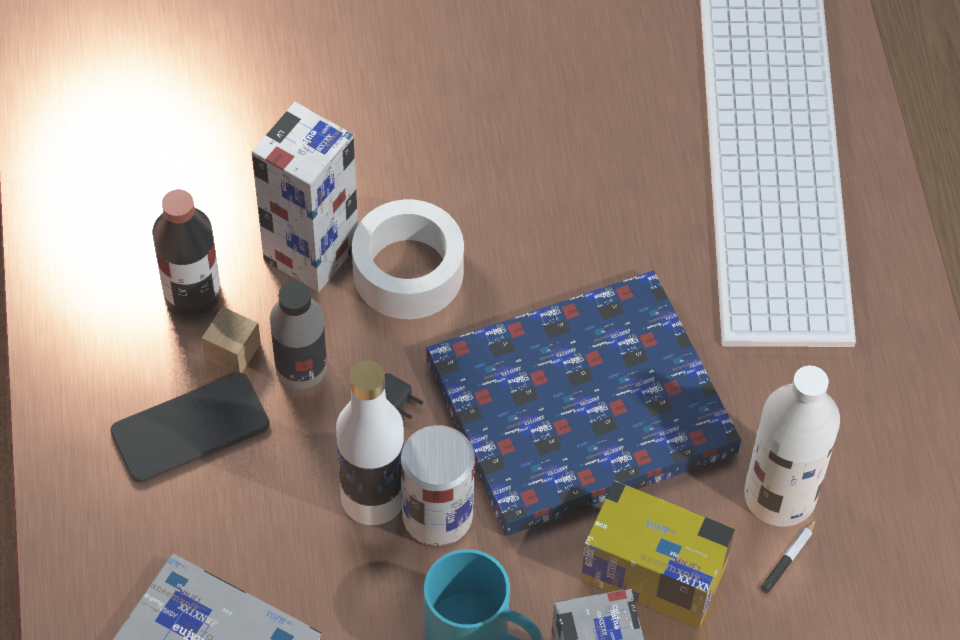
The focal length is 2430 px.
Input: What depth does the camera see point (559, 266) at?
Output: That's 243 cm.
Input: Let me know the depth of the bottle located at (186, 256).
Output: Looks like 230 cm.
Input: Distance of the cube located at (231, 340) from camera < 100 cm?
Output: no
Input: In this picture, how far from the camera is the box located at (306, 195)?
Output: Roughly 226 cm from the viewpoint.
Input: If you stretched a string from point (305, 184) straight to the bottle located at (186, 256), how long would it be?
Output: I'd say 14 cm.
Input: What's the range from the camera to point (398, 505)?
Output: Somewhere near 227 cm.
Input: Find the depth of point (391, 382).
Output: Depth: 233 cm.
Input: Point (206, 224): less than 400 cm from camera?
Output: yes
